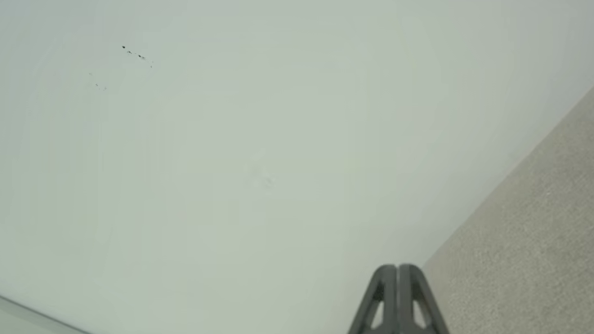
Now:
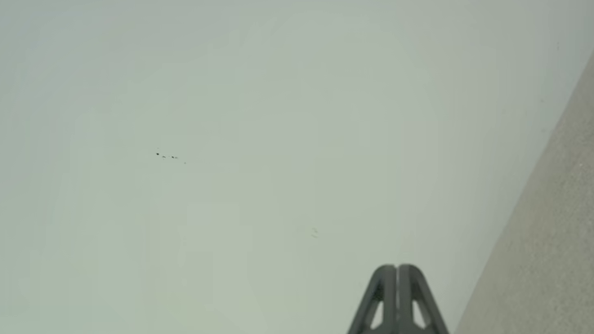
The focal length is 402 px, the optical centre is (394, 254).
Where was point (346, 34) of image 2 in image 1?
out of view
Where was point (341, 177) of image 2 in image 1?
[312, 134]
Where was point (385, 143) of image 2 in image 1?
[366, 115]
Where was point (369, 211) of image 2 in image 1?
[329, 176]
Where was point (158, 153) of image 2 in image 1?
[120, 42]
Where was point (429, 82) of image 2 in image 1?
[426, 72]
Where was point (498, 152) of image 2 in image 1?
[467, 160]
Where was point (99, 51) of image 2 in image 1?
out of view
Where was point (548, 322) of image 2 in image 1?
[482, 322]
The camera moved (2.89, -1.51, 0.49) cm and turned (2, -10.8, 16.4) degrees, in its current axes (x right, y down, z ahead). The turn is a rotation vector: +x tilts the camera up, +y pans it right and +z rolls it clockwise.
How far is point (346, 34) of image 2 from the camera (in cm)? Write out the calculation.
In image 1: out of view, so can't triangulate
Depth by eye ~ 51.2 cm
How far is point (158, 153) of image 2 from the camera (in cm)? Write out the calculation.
In image 1: (120, 42)
Lens distortion: too large to triangulate
Depth by eye ~ 62.6 cm
